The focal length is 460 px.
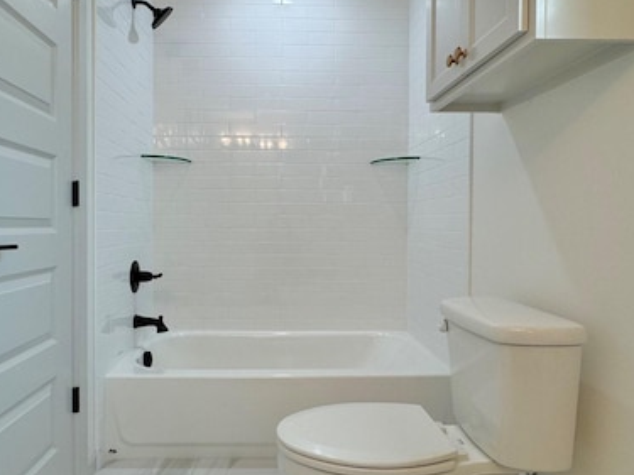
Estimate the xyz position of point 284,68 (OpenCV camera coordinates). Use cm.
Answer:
(-20, -99, 264)

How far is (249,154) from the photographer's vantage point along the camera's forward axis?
264 cm

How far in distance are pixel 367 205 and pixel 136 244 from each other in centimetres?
132

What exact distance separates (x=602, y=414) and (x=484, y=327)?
35cm

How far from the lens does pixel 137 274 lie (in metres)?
2.21

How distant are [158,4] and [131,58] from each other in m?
0.64

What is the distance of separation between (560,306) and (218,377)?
131 centimetres

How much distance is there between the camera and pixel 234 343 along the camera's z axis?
2588mm

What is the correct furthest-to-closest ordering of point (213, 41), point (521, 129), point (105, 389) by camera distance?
point (213, 41) > point (105, 389) > point (521, 129)

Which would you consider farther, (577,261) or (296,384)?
(296,384)

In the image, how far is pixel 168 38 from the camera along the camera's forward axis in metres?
2.56

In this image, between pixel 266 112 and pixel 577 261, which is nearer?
pixel 577 261

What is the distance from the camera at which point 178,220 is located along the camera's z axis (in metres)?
2.61

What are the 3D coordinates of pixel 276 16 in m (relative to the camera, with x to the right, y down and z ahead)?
(-0.25, -1.29, 2.62)

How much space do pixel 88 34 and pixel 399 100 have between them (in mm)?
1722

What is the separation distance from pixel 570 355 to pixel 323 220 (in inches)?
67.2

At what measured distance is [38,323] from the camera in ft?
4.44

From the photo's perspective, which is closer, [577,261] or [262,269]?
[577,261]

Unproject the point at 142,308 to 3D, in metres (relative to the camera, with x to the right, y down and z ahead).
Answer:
(-0.94, 0.38, 2.39)

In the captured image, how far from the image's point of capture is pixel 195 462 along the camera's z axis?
76.6 inches

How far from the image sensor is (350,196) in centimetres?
272

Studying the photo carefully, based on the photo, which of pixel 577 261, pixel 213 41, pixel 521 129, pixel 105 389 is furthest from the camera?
pixel 213 41

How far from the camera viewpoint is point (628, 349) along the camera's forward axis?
3.59ft
